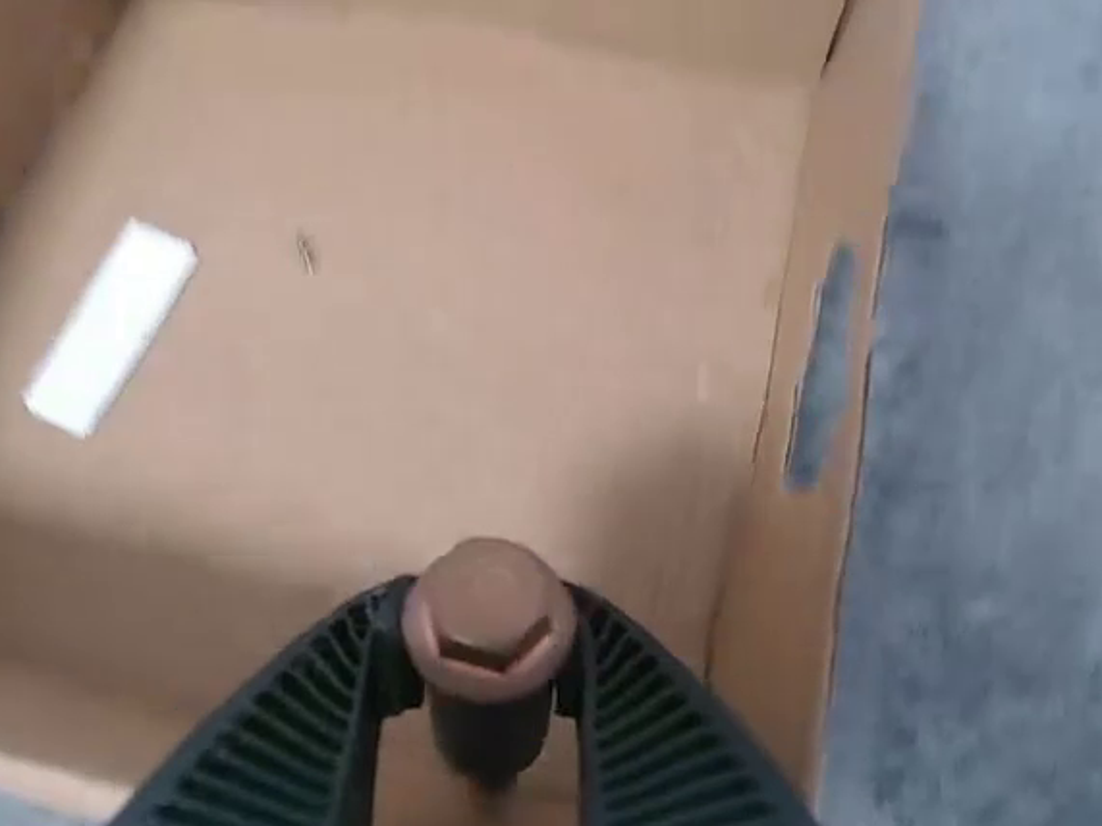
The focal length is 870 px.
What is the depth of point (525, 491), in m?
0.190
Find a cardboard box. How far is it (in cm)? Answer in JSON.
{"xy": [576, 211], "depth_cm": 20.5}
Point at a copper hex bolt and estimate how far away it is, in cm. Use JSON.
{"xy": [489, 618], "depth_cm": 10.3}
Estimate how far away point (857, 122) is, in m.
0.168
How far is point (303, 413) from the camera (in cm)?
19.7
